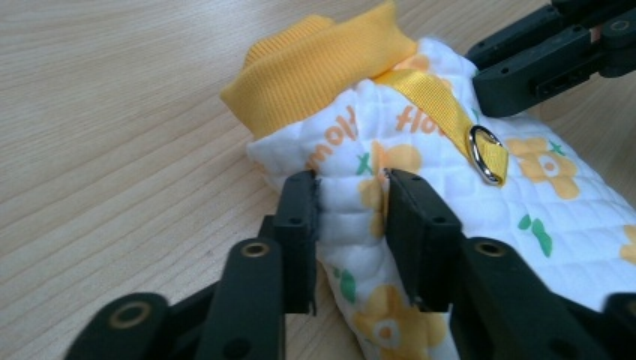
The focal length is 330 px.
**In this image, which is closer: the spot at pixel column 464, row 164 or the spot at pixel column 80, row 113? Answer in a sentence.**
Depth-wise, of the spot at pixel column 464, row 164 and the spot at pixel column 80, row 113, the nearer is the spot at pixel column 464, row 164.

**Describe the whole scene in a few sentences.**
Black gripper fingers are pinching a white quilted fabric item printed with orange-yellow flowers and green leaves. The item has a yellow ribbed band at one end and a yellow strap with a metal ring, and it lies on a light wood-grain surface. Another black gripper reaches in from the upper right.

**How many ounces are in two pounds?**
32 ounces

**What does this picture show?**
It shows black grippers at a quilted, flower-patterned piece of fabric, possibly a small garment, on a wood-grain surface.

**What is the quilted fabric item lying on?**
A light wood-grain surface

